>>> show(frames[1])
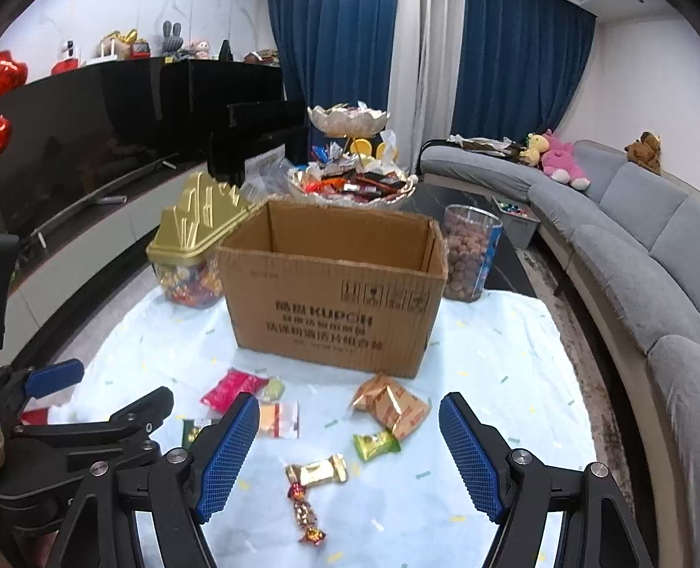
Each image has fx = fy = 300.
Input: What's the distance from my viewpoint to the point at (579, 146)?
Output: 1862 millimetres
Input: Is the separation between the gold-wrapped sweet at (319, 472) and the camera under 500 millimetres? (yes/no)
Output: yes
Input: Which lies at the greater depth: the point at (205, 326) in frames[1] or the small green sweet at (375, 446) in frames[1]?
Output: the point at (205, 326) in frames[1]
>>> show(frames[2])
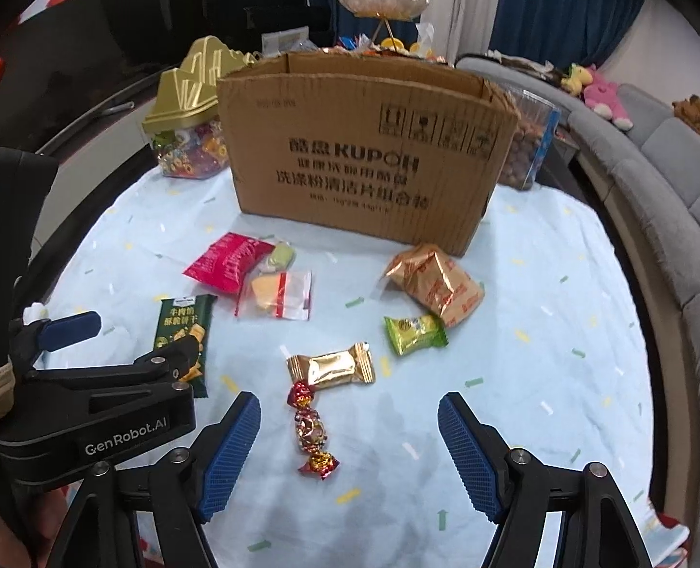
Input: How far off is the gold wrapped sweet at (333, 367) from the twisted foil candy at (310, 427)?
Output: 46 millimetres
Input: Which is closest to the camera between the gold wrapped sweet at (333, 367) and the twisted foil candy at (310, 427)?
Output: the twisted foil candy
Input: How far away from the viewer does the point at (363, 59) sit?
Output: 265 millimetres
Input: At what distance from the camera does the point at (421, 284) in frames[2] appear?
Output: 223 millimetres
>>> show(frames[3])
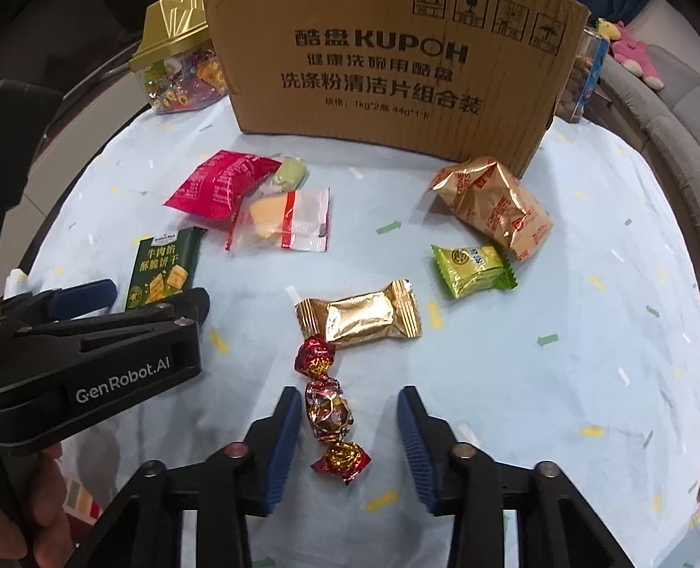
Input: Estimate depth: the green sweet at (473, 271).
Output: 144 millimetres
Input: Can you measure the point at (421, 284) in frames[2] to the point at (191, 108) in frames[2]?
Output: 332 millimetres
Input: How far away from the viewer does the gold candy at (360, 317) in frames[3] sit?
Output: 138 millimetres
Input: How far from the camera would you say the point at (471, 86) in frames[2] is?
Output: 255 millimetres
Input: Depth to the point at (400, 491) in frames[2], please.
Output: 150 millimetres
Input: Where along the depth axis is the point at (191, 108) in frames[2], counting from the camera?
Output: 278 millimetres
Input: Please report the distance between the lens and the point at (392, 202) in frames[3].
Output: 182 millimetres
